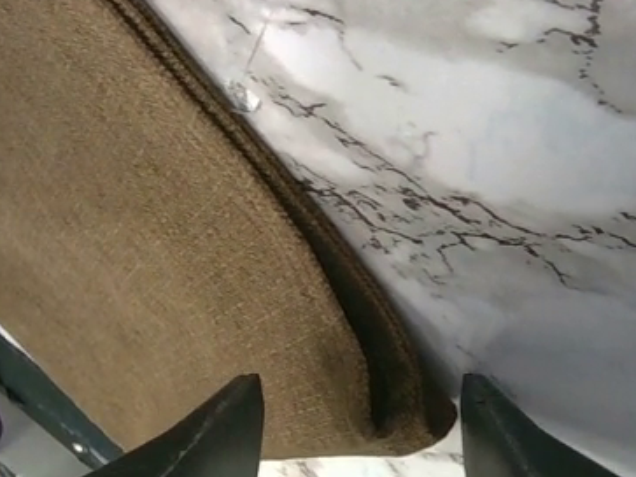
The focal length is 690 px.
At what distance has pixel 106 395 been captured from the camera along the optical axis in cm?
30.5

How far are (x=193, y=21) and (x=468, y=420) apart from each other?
96 mm

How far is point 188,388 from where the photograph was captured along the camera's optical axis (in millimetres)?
236

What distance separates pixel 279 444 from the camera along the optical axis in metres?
0.209

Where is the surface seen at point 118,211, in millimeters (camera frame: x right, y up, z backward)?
(-55, 7, -198)

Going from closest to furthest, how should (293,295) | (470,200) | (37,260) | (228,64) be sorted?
(470,200)
(228,64)
(293,295)
(37,260)

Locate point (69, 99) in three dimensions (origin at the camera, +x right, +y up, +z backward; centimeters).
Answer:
(-6.1, 3.4, -18.1)

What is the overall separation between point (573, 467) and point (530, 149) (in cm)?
4.6

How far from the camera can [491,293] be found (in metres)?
0.125

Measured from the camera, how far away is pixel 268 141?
0.143m

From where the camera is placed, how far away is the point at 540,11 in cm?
8.9

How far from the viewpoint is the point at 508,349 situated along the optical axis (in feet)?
0.430

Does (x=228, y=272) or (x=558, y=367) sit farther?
(x=228, y=272)

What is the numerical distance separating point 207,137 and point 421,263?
52 millimetres

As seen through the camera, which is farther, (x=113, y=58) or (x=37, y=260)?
(x=37, y=260)

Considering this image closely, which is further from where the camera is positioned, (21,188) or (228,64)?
(21,188)

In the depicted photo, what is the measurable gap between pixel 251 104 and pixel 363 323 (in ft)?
0.172

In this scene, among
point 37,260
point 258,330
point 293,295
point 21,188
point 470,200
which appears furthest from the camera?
point 37,260

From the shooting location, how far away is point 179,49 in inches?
5.72

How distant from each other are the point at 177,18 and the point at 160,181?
0.147 ft

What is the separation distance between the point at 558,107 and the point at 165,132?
92 millimetres

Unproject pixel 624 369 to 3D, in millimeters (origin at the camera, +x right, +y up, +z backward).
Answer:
(53, -23, -113)

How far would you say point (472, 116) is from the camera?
106 millimetres
